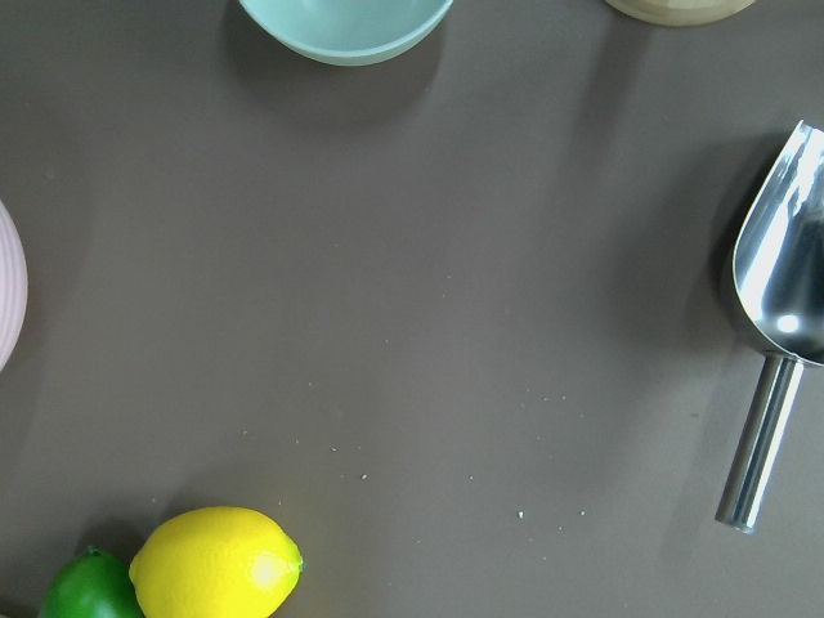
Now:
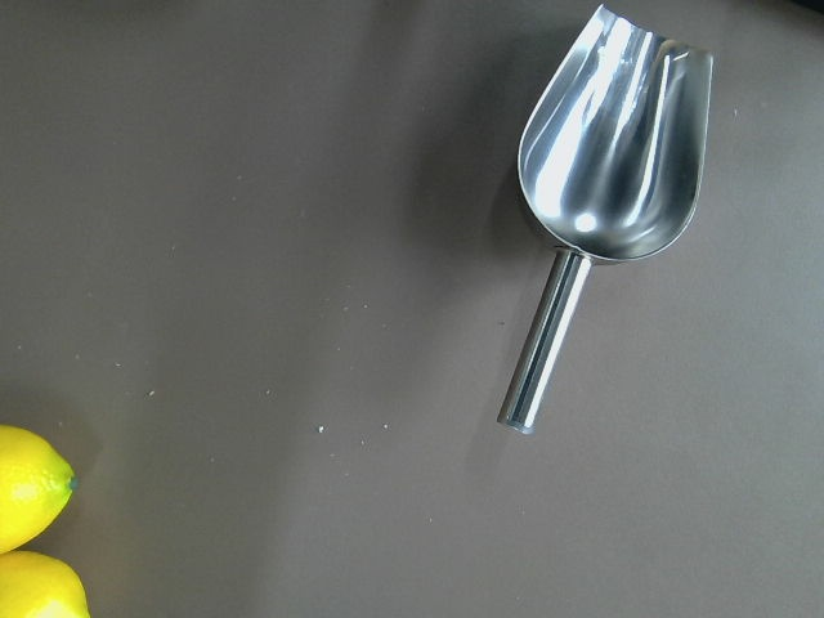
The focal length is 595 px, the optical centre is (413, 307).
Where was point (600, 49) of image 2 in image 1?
[800, 158]
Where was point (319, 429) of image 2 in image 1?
[519, 514]
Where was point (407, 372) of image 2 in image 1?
[604, 461]
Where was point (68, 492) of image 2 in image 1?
[297, 574]
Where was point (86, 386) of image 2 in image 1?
[305, 469]
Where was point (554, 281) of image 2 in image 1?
[766, 385]
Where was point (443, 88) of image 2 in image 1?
[639, 191]
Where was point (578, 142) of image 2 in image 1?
[780, 246]
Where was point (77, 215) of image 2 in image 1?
[301, 311]
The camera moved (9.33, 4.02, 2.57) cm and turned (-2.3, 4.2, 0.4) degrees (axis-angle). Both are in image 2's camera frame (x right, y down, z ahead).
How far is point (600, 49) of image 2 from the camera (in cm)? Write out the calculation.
Same point in image 1: (800, 158)
Lens distortion: small
With the camera's turn undone = (800, 158) rotated by (2.3, -4.2, -0.4) degrees = (743, 137)
Shift in x = 743 - 600 = 143 px
Pixels from centre = 743 - 413 = 330 px
Depth = (focal length * move right - pixels from centre * move ahead) / shift = (595 * 9.33 - 330 * 2.57) / 143 = (5551.35 - 848.1) / 143 = 4703.25 / 143 = 32.9 cm
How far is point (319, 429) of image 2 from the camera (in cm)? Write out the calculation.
Same point in image 1: (519, 514)
Lens distortion: small
With the camera's turn undone = (519, 514) rotated by (2.3, -4.2, -0.4) degrees = (475, 485)
Shift in x = 475 - 319 = 156 px
Pixels from centre = 475 - 413 = 62 px
Depth = (focal length * move right - pixels from centre * move ahead) / shift = (595 * 9.33 - 62 * 2.57) / 156 = (5551.35 - 159.34) / 156 = 5392.01 / 156 = 34.6 cm
